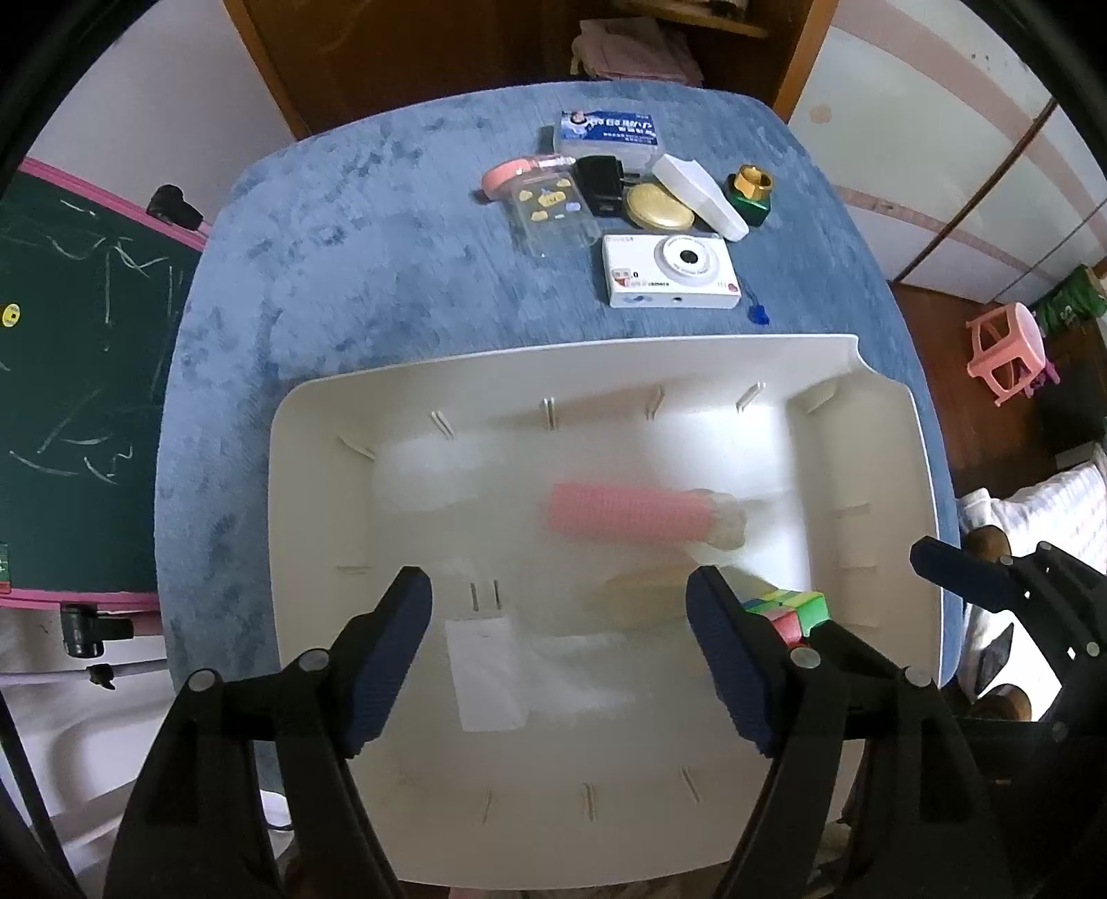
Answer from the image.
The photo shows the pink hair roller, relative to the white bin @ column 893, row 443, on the left.
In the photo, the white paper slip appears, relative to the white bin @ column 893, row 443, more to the left.
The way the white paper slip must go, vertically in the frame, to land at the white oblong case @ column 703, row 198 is up.
